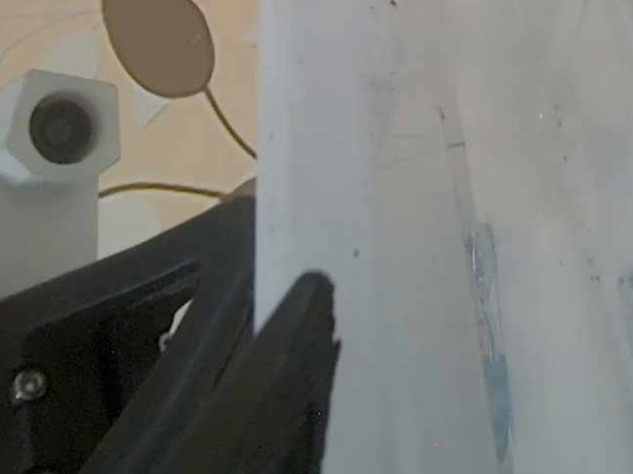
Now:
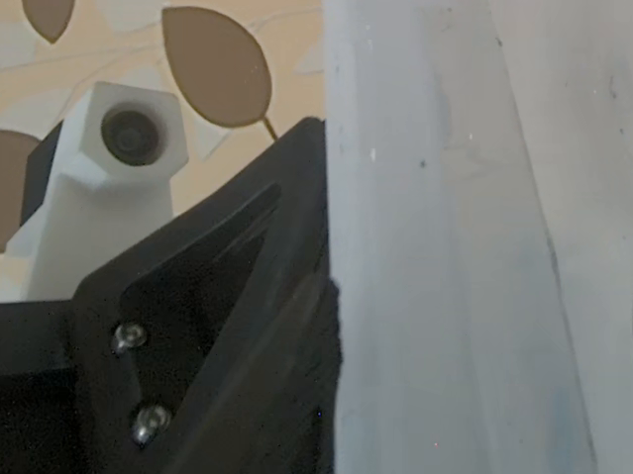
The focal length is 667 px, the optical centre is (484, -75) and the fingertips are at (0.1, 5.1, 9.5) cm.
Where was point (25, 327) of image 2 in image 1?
out of view
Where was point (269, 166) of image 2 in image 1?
[192, 239]
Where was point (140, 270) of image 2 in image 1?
[48, 315]
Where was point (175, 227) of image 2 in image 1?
[92, 272]
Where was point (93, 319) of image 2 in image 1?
out of view
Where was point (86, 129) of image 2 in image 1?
[14, 121]
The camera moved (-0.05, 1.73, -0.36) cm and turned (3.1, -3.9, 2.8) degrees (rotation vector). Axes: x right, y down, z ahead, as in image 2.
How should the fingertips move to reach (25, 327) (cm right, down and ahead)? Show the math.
Same point in image 1: out of view, so can't triangulate
Depth by eye ≈ 16.8 cm
Right of the camera ≈ -11.6 cm
Down from the camera ≈ 9.5 cm
Offset = (right, down, depth) - fingertips = (-11.6, 9.5, 16.8) - (0.1, 5.1, 9.5) = (-11.7, 4.4, 7.3) cm
If I closed now, would that point be between the fingertips? no
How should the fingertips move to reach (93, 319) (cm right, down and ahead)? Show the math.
Same point in image 1: out of view, so can't triangulate
Depth by eye ≈ 16.8 cm
Right of the camera ≈ -9.9 cm
Down from the camera ≈ 9.3 cm
Offset = (right, down, depth) - fingertips = (-9.9, 9.3, 16.8) - (0.1, 5.1, 9.5) = (-10.0, 4.2, 7.3) cm
If I closed now, would that point be between the fingertips? no
